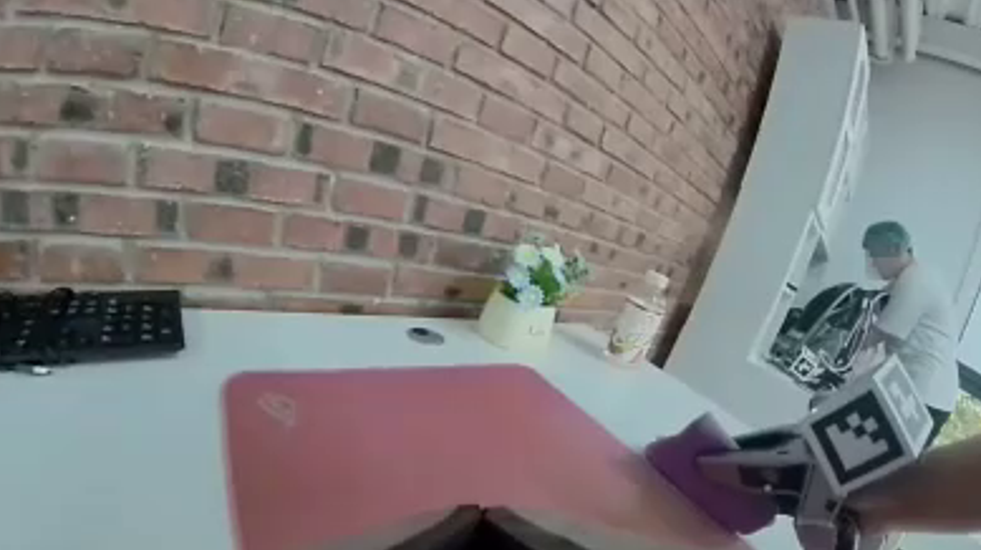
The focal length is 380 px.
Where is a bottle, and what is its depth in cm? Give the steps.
Location: (631, 334)
Endpoints: (621, 361), (659, 273)
Apparent span = sqrt((659 - 621)^2 + (361 - 273)^2) = 96 px
Physical span ≈ 17.3 cm
Distance = focal length * physical span / apparent span = 380 * 17.3 / 96 = 68.5 cm
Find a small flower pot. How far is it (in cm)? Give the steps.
Location: (520, 331)
Endpoints: (483, 315), (550, 336)
Apparent span = sqrt((550 - 483)^2 + (336 - 315)^2) = 70 px
Physical span ≈ 11.7 cm
Distance = focal length * physical span / apparent span = 380 * 11.7 / 70 = 63.5 cm
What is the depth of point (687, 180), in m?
0.977
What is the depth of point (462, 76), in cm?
49.8
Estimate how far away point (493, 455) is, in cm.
34.6
